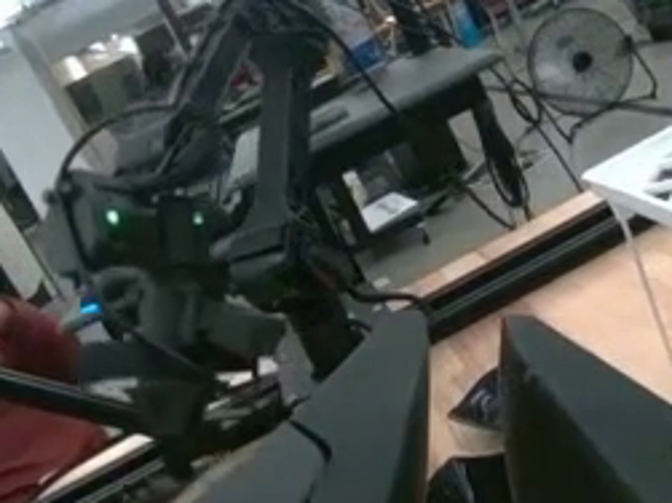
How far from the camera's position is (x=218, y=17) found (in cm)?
69.4

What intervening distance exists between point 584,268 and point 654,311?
0.505ft

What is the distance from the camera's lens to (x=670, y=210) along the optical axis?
407 mm

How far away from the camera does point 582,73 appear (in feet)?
12.98

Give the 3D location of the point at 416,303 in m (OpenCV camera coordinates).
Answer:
(0.073, 0.046, 0.789)

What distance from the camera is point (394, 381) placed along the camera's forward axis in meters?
0.09

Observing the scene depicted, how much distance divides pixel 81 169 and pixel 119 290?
0.302 feet

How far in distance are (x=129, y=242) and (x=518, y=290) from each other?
0.33 m

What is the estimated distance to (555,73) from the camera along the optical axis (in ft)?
12.90

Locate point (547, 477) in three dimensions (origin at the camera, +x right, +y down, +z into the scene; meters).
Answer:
(0.020, 0.022, 0.084)

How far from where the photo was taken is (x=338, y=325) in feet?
2.52

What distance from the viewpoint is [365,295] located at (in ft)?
2.65

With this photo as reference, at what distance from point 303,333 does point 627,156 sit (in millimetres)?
356

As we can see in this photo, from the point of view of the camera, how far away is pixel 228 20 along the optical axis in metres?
0.69

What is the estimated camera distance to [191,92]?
672 mm

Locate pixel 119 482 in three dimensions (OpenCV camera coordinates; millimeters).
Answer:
(-189, 202, 784)

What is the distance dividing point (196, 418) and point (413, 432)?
2.271 ft
